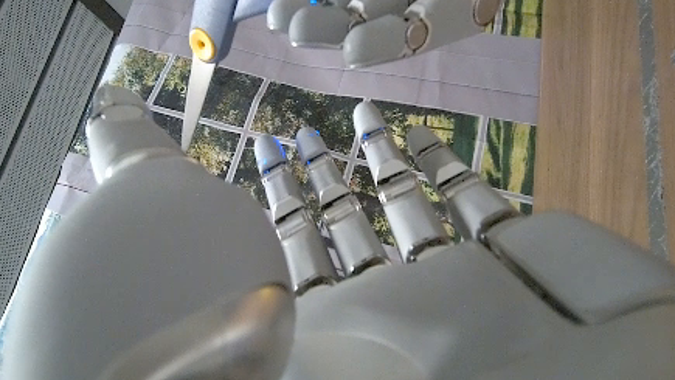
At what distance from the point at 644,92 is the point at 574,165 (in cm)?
12.7

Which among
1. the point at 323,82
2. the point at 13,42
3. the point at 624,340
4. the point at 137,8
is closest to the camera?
the point at 624,340

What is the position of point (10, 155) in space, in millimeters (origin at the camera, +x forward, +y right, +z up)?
(1163, -1137, 111)

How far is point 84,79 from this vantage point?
1.375 m

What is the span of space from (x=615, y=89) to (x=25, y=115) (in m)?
1.625

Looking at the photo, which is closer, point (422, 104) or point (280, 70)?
point (422, 104)

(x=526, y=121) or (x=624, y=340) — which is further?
(x=526, y=121)

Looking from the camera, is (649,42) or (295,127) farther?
(295,127)

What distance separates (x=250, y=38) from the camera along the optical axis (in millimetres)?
700

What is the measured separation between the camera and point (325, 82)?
2.144 ft

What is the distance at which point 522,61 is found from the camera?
60.1 cm

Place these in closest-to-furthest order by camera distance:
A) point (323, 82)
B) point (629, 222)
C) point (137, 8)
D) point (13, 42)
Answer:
point (629, 222), point (323, 82), point (137, 8), point (13, 42)

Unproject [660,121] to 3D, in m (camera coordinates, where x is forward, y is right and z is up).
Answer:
(0.276, 0.251, 0.050)

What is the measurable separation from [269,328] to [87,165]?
2.316 ft

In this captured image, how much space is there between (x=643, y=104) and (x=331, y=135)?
16.34 inches

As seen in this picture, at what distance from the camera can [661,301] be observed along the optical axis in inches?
2.28

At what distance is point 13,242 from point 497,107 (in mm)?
1593

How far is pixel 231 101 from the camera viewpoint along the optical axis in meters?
0.640

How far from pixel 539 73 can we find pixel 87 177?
79.6 centimetres

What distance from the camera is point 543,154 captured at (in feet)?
1.695

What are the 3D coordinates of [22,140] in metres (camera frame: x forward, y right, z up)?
(1.191, -1.120, 0.164)

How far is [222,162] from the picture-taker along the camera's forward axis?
1.987ft

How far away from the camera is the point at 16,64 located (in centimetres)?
113.9
